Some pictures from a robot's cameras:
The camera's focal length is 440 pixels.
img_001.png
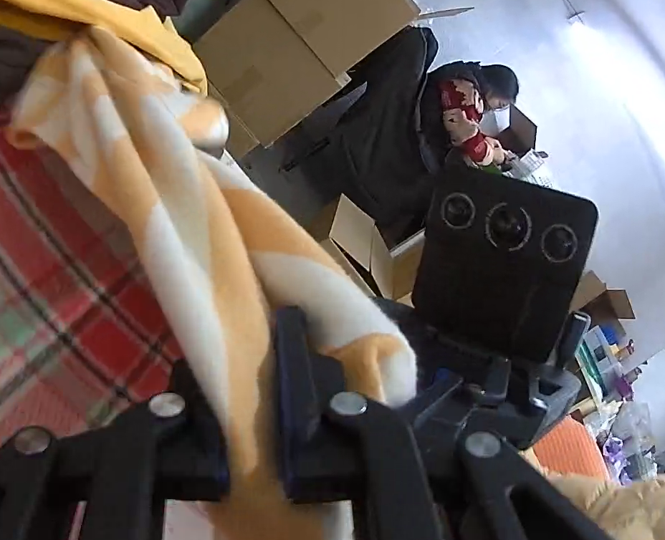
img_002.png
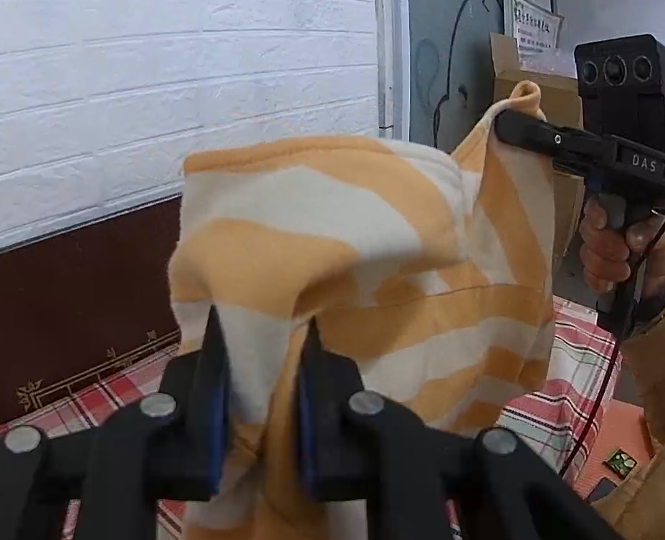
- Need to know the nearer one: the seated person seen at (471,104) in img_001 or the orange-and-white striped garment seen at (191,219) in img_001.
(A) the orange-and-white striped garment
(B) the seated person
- (A)
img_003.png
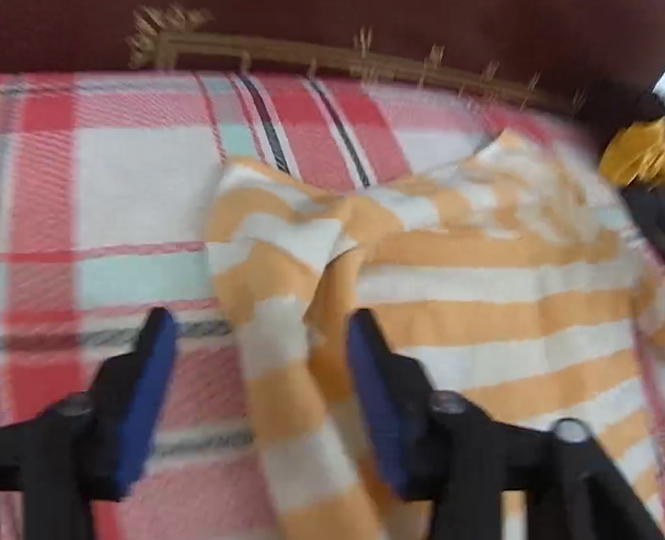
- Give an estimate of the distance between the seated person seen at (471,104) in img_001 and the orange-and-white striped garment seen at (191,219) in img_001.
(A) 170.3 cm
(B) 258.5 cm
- (A)
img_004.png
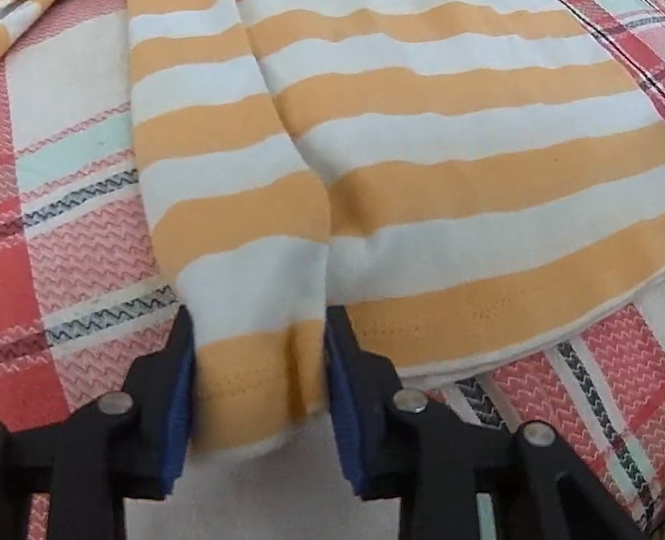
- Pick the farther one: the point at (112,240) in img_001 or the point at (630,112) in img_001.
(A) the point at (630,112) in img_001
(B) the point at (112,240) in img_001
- (A)
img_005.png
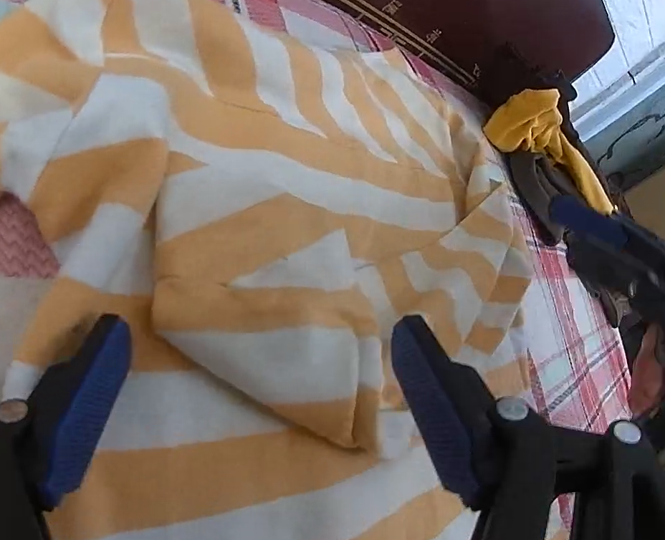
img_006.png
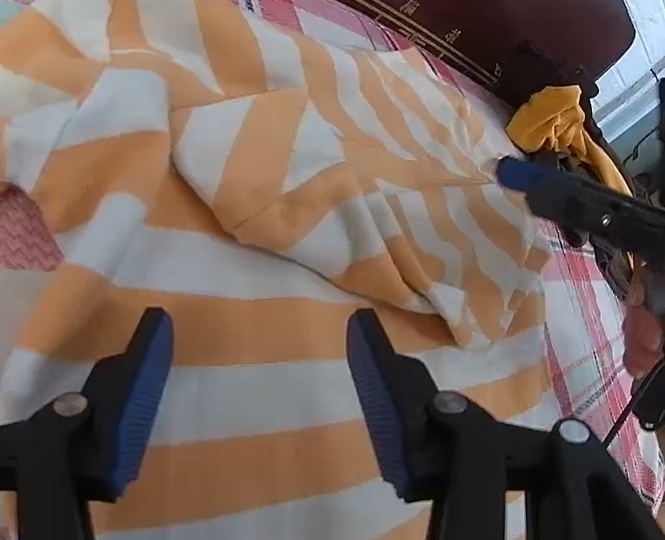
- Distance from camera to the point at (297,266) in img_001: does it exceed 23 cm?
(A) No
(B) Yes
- (A)
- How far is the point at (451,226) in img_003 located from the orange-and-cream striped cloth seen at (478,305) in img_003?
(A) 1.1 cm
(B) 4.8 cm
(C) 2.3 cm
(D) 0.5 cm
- (B)
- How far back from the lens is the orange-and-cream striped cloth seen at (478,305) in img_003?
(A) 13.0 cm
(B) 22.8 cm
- (B)
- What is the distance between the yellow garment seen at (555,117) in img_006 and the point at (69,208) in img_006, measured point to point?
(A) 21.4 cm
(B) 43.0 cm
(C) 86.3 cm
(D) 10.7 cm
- (B)
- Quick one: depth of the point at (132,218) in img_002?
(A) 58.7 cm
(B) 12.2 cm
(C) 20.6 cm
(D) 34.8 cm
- (A)
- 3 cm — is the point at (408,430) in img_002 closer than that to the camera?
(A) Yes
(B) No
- (B)
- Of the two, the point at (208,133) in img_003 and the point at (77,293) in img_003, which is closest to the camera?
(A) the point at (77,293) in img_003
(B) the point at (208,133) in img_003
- (A)
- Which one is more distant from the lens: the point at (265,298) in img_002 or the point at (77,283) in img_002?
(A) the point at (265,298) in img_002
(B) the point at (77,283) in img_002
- (B)
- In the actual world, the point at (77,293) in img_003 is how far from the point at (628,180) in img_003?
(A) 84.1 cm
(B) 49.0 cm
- (B)
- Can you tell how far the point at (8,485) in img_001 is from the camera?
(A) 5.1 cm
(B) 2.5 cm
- (A)
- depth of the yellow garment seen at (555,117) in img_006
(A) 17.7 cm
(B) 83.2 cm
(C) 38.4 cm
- (C)
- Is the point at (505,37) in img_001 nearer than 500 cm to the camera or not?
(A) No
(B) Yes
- (B)
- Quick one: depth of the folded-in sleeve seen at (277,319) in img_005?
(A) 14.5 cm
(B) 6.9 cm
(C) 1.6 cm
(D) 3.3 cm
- (A)
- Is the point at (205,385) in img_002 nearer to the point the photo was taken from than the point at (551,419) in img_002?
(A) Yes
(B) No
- (A)
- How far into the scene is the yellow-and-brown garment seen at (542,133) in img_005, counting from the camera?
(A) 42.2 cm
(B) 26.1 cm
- (A)
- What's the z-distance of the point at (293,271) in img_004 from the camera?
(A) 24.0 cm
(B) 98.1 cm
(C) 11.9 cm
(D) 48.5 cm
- (C)
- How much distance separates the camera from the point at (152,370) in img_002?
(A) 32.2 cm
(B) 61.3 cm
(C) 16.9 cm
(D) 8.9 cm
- (B)
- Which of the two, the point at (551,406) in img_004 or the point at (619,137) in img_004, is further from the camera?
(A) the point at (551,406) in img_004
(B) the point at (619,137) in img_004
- (B)
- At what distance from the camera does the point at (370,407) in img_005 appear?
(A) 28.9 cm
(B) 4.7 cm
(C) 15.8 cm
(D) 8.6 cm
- (C)
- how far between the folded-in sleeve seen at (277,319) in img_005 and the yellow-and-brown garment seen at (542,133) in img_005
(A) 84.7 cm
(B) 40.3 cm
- (B)
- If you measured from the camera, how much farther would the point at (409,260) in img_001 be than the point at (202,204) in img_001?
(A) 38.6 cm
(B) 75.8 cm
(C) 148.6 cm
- (C)
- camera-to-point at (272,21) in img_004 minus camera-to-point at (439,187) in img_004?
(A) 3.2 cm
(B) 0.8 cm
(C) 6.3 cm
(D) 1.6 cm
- (A)
